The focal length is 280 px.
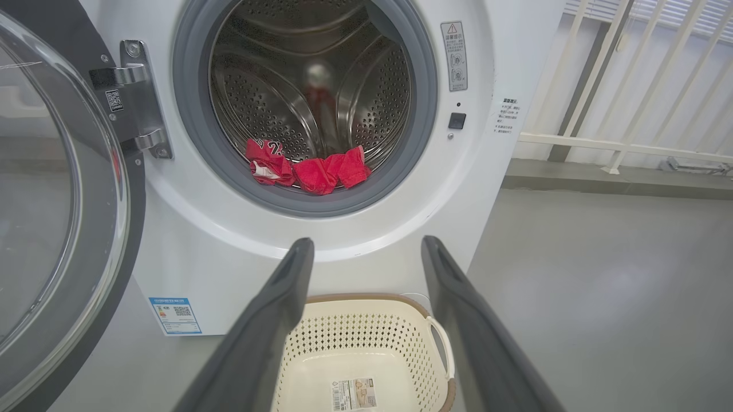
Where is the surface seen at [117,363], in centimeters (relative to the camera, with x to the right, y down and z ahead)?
(-49.8, 28.1, 53.1)

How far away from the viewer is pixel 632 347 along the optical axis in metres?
0.675

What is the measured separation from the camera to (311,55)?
0.637m

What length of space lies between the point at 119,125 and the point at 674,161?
2.542m

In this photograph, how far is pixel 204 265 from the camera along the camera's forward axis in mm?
468

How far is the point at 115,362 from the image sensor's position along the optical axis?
53.2cm

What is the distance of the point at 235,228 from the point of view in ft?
1.498

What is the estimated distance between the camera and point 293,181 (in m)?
0.502

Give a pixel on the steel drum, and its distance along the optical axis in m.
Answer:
(309, 86), 0.678 m

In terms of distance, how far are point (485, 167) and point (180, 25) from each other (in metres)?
0.441

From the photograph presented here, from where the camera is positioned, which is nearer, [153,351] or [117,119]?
[117,119]

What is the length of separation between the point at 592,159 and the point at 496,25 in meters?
1.814

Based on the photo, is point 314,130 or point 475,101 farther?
point 314,130

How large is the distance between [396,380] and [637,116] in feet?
6.165

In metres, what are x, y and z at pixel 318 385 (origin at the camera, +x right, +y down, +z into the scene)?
(-0.095, 0.316, 0.536)

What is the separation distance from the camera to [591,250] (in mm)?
1022

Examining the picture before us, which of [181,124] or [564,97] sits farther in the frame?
[564,97]

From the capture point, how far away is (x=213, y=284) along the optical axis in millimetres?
495
